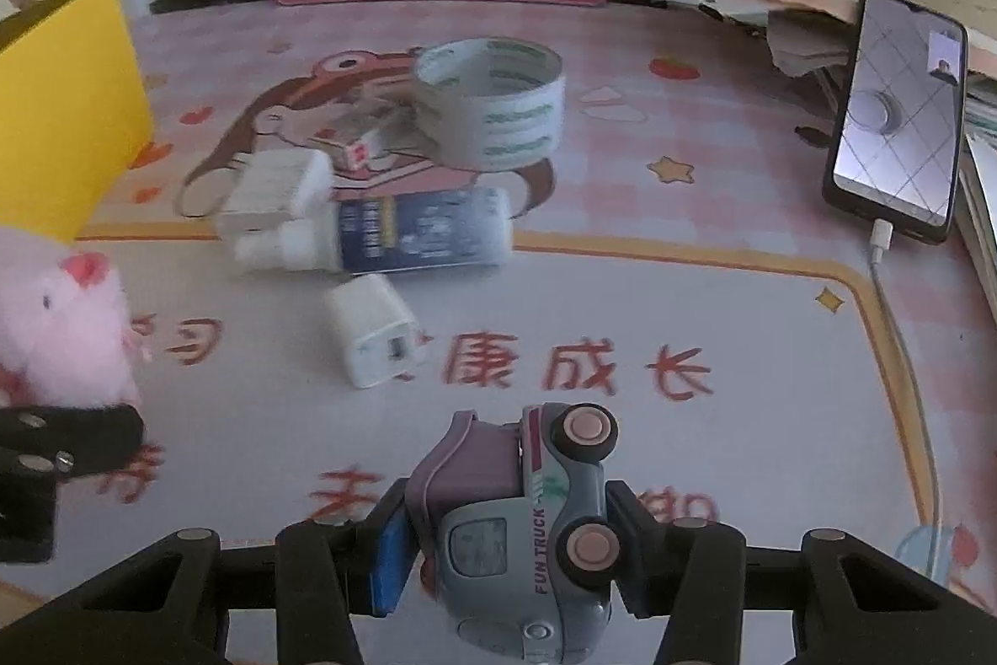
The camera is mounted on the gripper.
Question: When the little toy car is moved to the tape roll, is the motion up or down in the image? Return JSON.
Answer: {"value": "up"}

Question: width of the tape roll more than 5 inches? Return JSON.
Answer: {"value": false}

Question: would the little toy car travel farther from the camera or closer to it on its way to the yellow box at (15,124)? Return JSON.
Answer: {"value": "farther"}

Question: If the phone at (899,124) marks the destination, how far should the little toy car at (502,497) travel left/right, up/down and forward/back as the camera sees it? I need it in inches. Count right and up and forward as positive. Return JSON.
Answer: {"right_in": 8.5, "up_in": 5.9, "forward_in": 6.3}

Question: Left or right: which way does the phone travel to reach the yellow box at (15,124) in this shot? Return JSON.
Answer: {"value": "left"}

